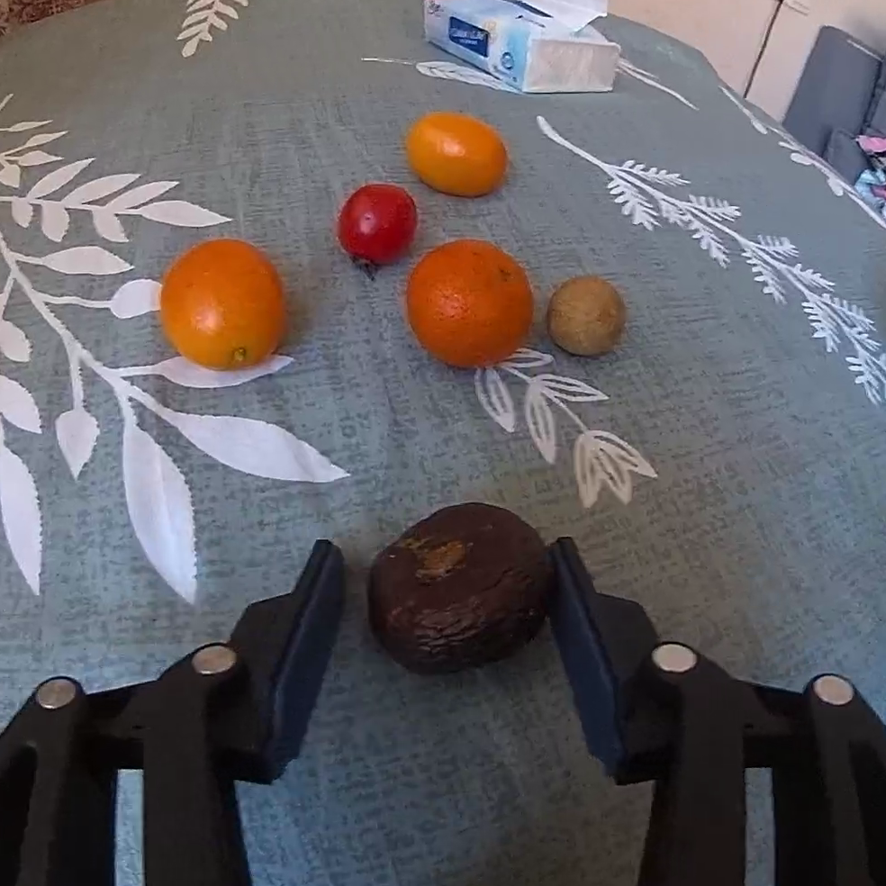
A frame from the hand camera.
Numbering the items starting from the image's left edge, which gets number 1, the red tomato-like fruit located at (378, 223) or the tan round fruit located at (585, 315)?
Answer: the red tomato-like fruit
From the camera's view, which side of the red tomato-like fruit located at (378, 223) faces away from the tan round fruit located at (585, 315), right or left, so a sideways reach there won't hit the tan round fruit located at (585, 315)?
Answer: left
